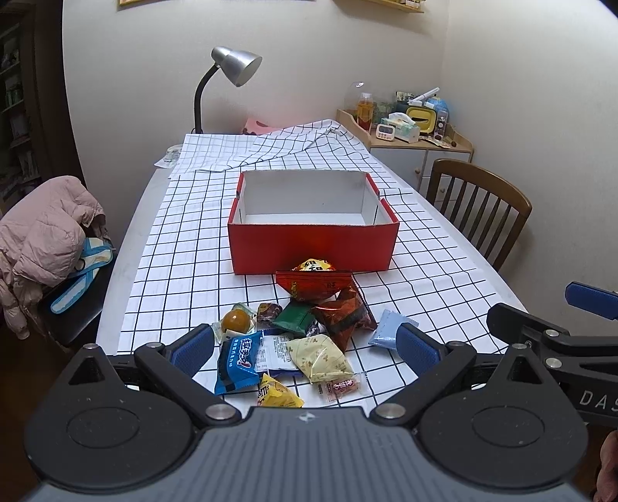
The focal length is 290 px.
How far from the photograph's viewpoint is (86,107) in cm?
88.2

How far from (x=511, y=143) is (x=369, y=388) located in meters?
1.230

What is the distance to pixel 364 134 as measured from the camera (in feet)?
3.489

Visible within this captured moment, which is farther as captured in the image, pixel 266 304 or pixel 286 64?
pixel 286 64

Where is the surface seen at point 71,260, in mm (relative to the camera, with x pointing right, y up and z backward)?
(-829, -10, -774)

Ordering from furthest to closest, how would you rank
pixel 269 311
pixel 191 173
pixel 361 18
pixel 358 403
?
pixel 361 18 > pixel 191 173 > pixel 269 311 > pixel 358 403

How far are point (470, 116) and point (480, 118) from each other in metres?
0.070

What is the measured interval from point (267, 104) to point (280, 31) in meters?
0.355

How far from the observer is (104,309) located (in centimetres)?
41.8

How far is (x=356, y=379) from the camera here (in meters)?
0.355

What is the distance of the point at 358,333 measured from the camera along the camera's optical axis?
42.2 centimetres

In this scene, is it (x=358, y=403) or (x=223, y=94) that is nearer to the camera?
(x=358, y=403)

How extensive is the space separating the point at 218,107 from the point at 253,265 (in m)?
0.956

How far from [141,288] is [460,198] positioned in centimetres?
117.7

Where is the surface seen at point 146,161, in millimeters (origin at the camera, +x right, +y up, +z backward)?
(-744, 446, -1146)

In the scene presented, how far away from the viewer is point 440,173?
107.9 centimetres

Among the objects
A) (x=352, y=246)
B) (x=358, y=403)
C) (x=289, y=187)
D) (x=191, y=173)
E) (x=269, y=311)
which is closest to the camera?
(x=358, y=403)

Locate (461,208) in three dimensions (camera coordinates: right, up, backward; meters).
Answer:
(0.689, 0.218, -1.138)

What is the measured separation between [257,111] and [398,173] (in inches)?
26.80

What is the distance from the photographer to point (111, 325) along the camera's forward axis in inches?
15.55

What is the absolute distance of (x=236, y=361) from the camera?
0.327 meters

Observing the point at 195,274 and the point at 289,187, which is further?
the point at 289,187

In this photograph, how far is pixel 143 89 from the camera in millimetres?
941
